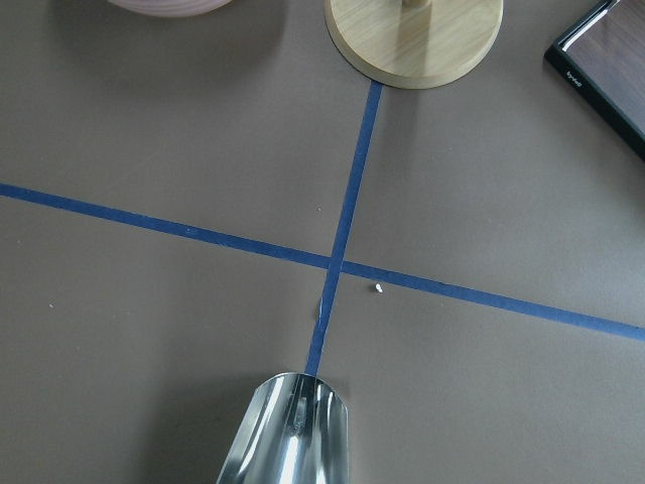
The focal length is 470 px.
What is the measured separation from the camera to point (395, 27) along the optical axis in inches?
15.18

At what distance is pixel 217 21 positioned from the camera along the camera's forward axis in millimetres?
400

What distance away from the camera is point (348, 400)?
1.198 feet

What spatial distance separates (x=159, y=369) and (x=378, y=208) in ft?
0.71

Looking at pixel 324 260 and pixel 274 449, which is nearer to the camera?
pixel 274 449

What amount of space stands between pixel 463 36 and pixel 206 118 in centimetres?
22.4

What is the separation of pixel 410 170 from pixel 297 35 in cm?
15.1

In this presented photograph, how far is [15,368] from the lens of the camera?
367mm

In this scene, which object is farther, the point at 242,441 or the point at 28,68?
the point at 28,68

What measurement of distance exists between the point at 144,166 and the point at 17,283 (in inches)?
5.43

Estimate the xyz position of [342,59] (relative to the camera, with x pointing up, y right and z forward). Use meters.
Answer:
(0.153, 0.016, 0.396)

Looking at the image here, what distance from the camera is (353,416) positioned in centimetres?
36.4

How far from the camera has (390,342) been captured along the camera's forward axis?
37.0 centimetres

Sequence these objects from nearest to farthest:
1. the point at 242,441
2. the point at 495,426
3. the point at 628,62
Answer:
the point at 242,441, the point at 495,426, the point at 628,62

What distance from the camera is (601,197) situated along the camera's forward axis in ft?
1.26

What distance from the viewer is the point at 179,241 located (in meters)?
0.38

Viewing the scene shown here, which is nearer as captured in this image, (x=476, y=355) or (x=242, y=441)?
(x=242, y=441)

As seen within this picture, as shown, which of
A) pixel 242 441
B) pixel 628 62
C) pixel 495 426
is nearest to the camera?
pixel 242 441

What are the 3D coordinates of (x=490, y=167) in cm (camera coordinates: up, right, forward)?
(6.0, 13.8, 38.6)

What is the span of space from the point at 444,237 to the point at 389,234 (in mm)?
45

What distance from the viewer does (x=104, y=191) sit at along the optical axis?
383 millimetres

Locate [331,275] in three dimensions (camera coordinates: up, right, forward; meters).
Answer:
(-0.028, 0.006, 0.376)

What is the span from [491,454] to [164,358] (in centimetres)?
26.6
